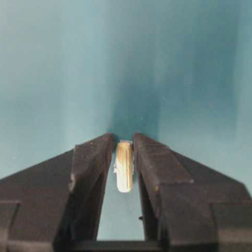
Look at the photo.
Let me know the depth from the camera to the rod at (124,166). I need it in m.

0.182 m

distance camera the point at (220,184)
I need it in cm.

8.7 cm

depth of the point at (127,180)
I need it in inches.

7.2 in

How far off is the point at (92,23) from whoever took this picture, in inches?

6.8 in

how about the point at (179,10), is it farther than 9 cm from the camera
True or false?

true

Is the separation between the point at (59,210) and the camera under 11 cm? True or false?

true

